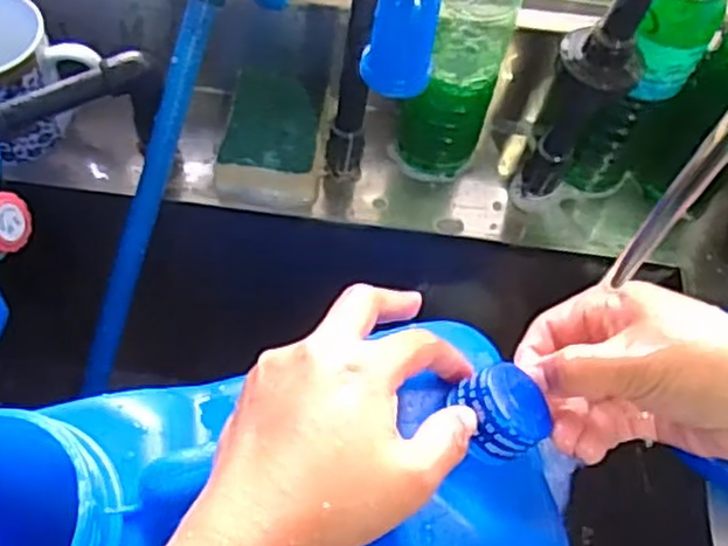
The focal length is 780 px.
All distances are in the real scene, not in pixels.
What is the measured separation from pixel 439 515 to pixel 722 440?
0.407ft

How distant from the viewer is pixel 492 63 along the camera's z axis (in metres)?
0.546

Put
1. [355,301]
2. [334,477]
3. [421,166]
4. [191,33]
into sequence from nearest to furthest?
[334,477]
[355,301]
[191,33]
[421,166]

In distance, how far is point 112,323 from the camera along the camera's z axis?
0.599 meters

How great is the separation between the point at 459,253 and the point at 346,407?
1.154 feet

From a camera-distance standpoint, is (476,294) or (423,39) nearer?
(423,39)

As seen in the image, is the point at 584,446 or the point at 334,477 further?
the point at 584,446

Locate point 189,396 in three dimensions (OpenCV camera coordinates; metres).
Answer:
(-0.096, 0.068, 0.421)

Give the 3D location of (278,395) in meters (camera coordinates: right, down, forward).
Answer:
(-0.034, 0.049, 0.308)

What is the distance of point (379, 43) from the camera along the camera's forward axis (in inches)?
8.65

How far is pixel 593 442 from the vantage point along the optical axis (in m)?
0.350

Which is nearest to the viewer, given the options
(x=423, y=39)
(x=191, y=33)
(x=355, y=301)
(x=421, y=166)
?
(x=423, y=39)

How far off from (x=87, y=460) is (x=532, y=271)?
0.396 metres

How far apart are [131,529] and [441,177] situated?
374 millimetres

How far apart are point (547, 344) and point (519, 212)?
10.54 inches

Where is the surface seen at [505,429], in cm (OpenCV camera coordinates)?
(5.9, 6.6, 33.3)

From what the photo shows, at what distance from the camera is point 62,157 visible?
1.955ft

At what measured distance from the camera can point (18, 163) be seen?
0.596 meters

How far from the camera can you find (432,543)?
1.086 feet

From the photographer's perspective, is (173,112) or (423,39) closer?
(423,39)

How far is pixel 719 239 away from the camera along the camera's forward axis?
0.614 metres

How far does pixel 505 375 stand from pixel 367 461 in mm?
89

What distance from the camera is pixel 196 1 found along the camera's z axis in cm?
54.1
